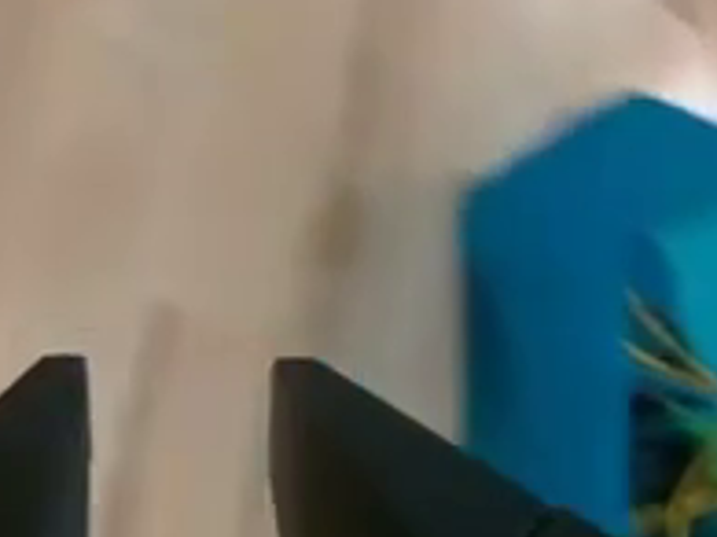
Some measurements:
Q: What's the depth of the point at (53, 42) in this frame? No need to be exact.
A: 33 cm.
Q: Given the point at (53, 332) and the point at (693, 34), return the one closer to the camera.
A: The point at (53, 332).
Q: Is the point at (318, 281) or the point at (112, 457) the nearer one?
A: The point at (112, 457).
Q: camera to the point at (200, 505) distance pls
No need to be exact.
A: 33 cm.
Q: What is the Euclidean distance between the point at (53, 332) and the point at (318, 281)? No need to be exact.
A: 9 cm.
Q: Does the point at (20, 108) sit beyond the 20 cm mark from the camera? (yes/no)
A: Yes.
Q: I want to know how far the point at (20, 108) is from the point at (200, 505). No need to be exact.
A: 12 cm.
